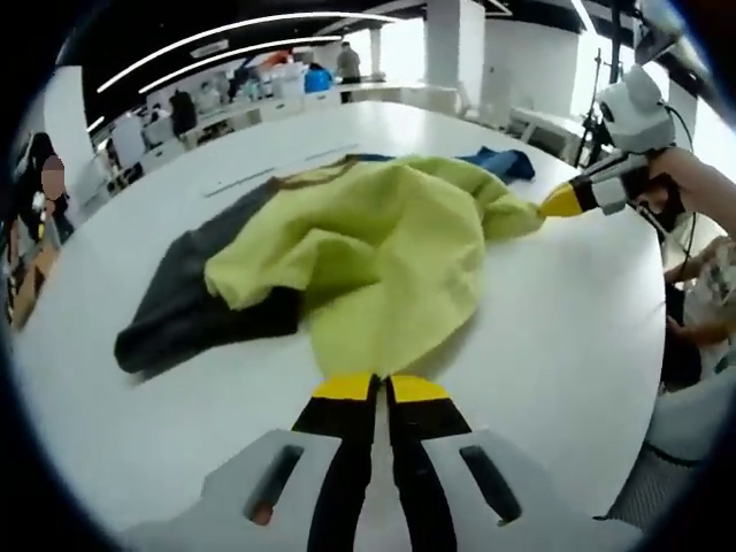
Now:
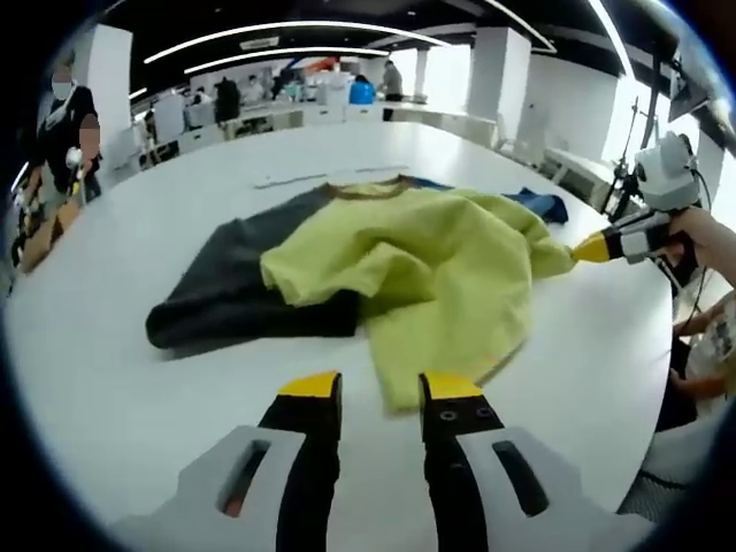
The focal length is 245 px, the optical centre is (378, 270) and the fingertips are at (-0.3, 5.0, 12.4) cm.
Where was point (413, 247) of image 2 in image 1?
[348, 228]
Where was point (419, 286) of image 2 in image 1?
[357, 269]
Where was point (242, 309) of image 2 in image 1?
[194, 322]
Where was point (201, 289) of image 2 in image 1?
[160, 307]
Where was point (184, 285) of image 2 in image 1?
[145, 307]
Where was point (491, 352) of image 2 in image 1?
[439, 327]
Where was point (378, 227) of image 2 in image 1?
[311, 213]
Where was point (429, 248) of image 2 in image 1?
[367, 226]
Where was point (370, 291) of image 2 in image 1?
[300, 283]
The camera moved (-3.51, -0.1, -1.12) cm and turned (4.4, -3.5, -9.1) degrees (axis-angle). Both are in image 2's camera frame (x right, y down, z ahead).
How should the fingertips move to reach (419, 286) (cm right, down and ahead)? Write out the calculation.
Same point in image 1: (357, 269)
Lens distortion: small
Without the rotation = (357, 269) rotated by (-4.4, 3.5, 9.1) degrees = (371, 286)
Parallax in x = 371 - 419 = -48 px
Pixels from centre = 371 - 378 = -7 px
Depth = (focal length × move right - pixels from centre × move ahead) / parallax = (245 × (-3.51) - (-7) × (-1.12)) / (-48) = (-859.95 - 7.84) / (-48) = -867.79 / (-48) = 18.1 cm
Right of the camera = (x - centre x) × depth / focal length = (419 - 378) × 18.1 / 245 = 3.0 cm
Down from the camera = (y - centre y) × depth / focal length = (286 - 270) × 18.1 / 245 = 1.2 cm
From the fingertips = (right, down, depth) - fingertips = (3.0, 1.2, 18.1) - (-0.3, 5.0, 12.4) = (3.3, -3.8, 5.7) cm
Between the fingers? no
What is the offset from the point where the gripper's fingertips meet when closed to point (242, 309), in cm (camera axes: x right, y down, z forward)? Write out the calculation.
Same point in image 1: (194, 322)
Lens distortion: too large to triangulate
Depth by eye ≈ 15.7 cm
Right of the camera ≈ -9.9 cm
Down from the camera ≈ 2.9 cm
From the fingertips = (right, down, depth) - fingertips = (-9.9, 2.9, 15.7) - (-0.3, 5.0, 12.4) = (-9.6, -2.1, 3.3) cm
Between the fingers? no
